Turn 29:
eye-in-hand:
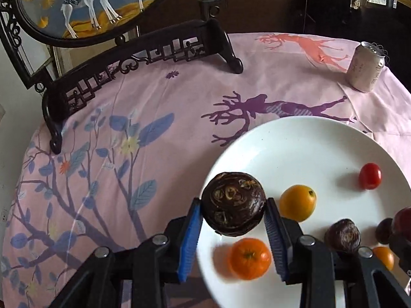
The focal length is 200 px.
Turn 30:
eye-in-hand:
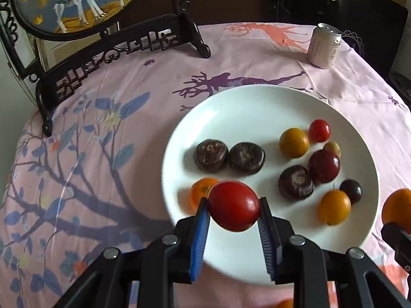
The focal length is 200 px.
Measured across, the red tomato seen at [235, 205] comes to 1.2 in.
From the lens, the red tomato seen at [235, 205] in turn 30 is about 4.2 in away.
